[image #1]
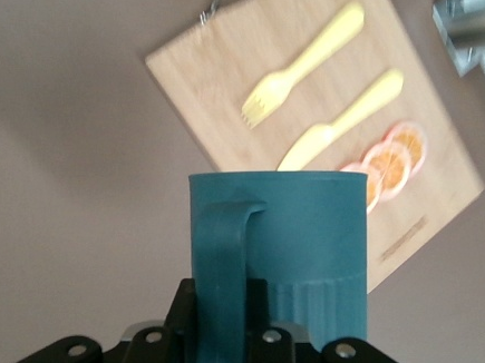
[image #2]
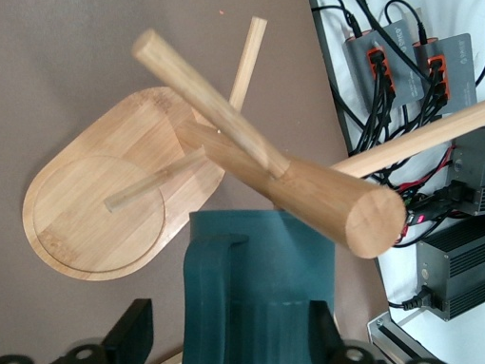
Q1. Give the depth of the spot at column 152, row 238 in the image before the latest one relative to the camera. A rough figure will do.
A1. Close to 16 in.

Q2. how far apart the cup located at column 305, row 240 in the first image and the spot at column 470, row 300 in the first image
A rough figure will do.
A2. The distance is about 19 in.

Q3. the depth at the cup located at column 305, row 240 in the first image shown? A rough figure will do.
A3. Roughly 6 in from the viewpoint.

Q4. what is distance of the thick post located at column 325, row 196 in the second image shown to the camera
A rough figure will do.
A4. The thick post located at column 325, row 196 in the second image shown sits about 5 in away.

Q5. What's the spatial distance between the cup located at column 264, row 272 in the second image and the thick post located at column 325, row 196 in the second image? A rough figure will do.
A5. 2 in

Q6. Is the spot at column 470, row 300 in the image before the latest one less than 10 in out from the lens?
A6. no

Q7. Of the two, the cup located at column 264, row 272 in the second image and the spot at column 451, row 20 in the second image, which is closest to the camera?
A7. The cup located at column 264, row 272 in the second image is the nearer one.

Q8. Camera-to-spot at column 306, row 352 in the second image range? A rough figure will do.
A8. Its depth is about 6 in.

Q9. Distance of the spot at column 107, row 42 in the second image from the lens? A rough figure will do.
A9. 13 in from the camera.

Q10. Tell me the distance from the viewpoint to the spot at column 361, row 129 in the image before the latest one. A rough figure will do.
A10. About 17 in.

